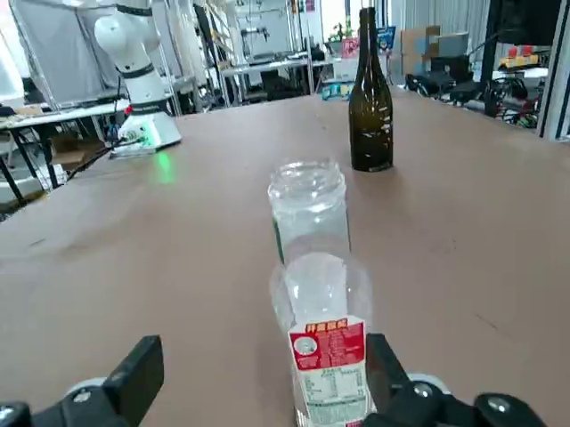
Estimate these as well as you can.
The scene depth at the point at x=507, y=85 is 104.7 centimeters.
The segment joining the point at x=78, y=180 and the point at x=507, y=85 has a length of 129.9 centimeters.
Of the point at x=437, y=60 and the point at x=101, y=185, the camera is farther from the point at x=437, y=60.
Measured from the camera, the point at x=529, y=93 is 99.4 centimeters away.
